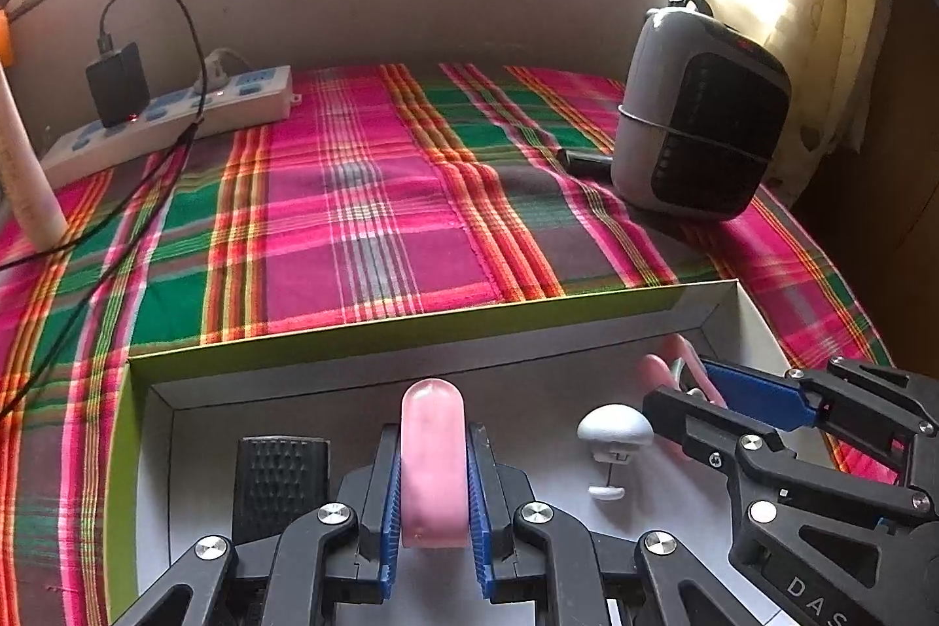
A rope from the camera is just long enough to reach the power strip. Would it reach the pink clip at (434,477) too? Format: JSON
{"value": "yes"}

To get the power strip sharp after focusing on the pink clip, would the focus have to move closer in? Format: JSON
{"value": "no"}

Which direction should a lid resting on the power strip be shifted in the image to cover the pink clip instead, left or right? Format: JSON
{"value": "right"}

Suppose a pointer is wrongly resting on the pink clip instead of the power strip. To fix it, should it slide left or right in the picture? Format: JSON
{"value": "left"}

